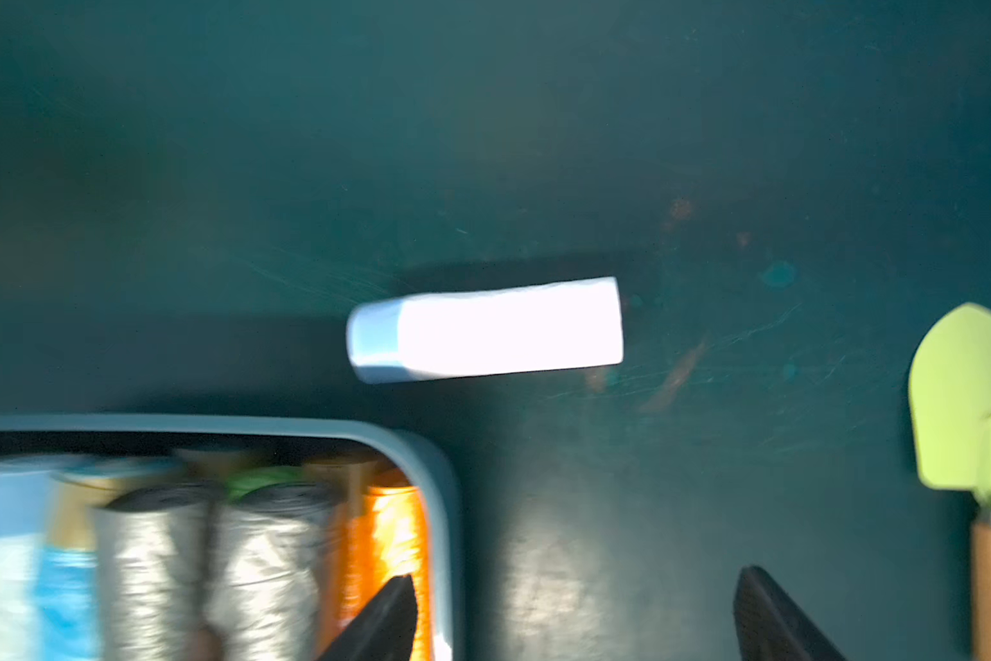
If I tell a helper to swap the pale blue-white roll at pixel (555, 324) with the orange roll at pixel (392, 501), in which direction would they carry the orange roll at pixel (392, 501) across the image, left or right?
right
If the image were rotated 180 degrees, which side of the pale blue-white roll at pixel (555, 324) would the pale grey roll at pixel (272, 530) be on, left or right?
right
